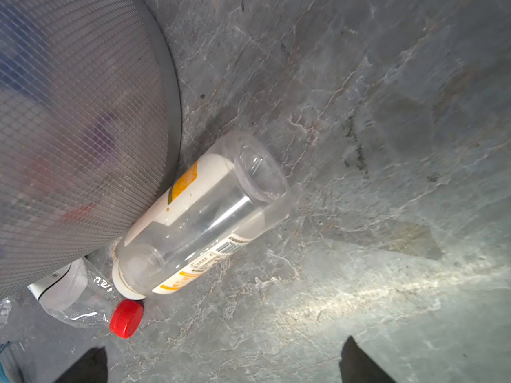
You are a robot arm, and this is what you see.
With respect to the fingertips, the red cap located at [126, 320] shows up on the left side of the frame.
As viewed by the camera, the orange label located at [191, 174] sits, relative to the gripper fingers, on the left.
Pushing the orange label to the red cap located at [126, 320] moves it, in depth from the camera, farther
